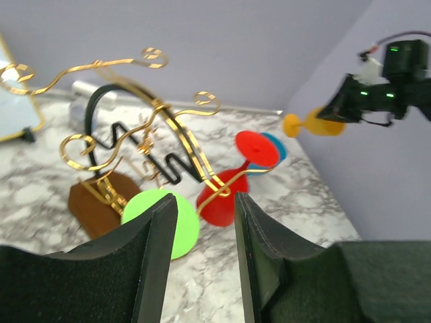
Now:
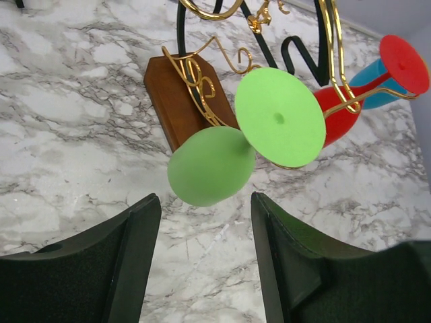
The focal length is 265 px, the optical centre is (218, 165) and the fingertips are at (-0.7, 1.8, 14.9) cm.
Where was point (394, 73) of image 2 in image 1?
[250, 157]
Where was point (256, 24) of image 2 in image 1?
[144, 148]
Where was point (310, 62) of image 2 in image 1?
[186, 168]
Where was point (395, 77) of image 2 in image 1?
[252, 160]
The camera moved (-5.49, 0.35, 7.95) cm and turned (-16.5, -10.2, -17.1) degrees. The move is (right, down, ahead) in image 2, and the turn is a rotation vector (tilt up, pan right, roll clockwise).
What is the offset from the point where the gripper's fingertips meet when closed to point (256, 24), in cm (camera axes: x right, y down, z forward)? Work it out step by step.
Match in image 1: (144, 148)
Lens distortion: small
Corrected for the turn = (144, 148) rotated by (16.5, 10.2, 17.1) degrees = (209, 55)
Shift in x = 209 - 256 = -47 px
Pixels from centre = 209 - 218 = -9 px
Depth = (focal length * move right - pixels from centre * move ahead) / shift = (265 * (-5.49) - (-9) * 7.95) / (-47) = (-1454.85 - (-71.55)) / (-47) = -1383.3 / (-47) = 29.4 cm
Right of the camera ≈ 4.3 cm
Down from the camera ≈ -15.8 cm
Offset = (right, down, depth) - fingertips = (4.3, -15.8, 29.4) - (-0.7, 1.8, 14.9) = (5.0, -17.6, 14.5) cm
If I closed now, would that point be between the fingertips? no
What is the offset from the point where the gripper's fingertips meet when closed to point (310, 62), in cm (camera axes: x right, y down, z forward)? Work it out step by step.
Match in image 1: (186, 168)
Lens distortion: small
Corrected for the turn = (186, 168) rotated by (16.5, 10.2, 17.1) degrees = (245, 88)
Shift in x = 245 - 310 = -65 px
Pixels from centre = 245 - 218 = 27 px
Depth = (focal length * move right - pixels from centre * move ahead) / shift = (265 * (-5.49) - 27 * 7.95) / (-65) = (-1454.85 - 214.65) / (-65) = -1669.5 / (-65) = 25.7 cm
Right of the camera = (x - centre x) * depth / focal length = (310 - 218) * 25.7 / 265 = 8.9 cm
Down from the camera = (y - centre y) * depth / focal length = (62 - 165) * 25.7 / 265 = -10.0 cm
Offset = (right, down, depth) - fingertips = (8.9, -10.0, 25.7) - (-0.7, 1.8, 14.9) = (9.6, -11.8, 10.8) cm
If I closed now, would that point be between the fingertips? no
